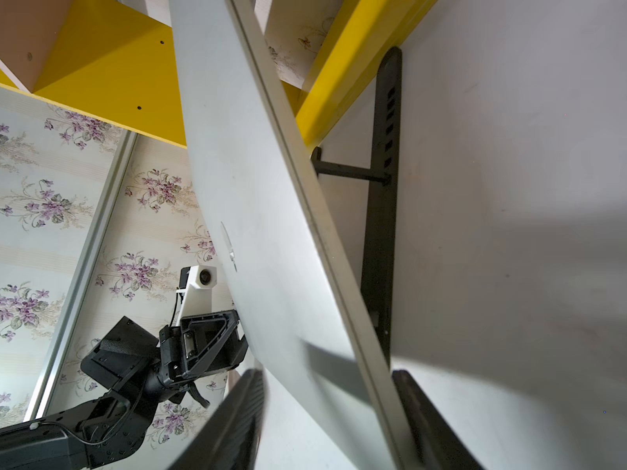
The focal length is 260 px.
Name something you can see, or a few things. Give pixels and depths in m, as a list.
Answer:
- laptop lid [259,203]: 0.096 m
- black stand [379,243]: 0.181 m

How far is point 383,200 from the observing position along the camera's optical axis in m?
0.188

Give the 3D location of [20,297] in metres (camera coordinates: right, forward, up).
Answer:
(-0.683, 0.635, -0.136)

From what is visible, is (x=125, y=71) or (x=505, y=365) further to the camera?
(x=125, y=71)

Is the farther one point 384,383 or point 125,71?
point 125,71

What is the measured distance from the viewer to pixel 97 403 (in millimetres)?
364

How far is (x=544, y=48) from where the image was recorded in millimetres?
104

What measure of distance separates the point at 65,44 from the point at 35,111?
41.7 centimetres

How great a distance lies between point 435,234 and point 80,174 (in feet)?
2.938

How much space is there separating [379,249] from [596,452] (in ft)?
0.399

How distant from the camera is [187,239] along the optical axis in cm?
78.1

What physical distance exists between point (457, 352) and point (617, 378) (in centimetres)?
5.1

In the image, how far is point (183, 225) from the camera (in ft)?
2.565

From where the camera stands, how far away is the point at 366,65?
0.259m

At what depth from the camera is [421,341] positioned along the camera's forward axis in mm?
134

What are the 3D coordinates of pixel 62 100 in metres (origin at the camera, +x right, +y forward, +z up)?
(-0.382, 0.410, 0.190)

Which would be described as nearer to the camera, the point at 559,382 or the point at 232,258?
the point at 559,382

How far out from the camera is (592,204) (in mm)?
81
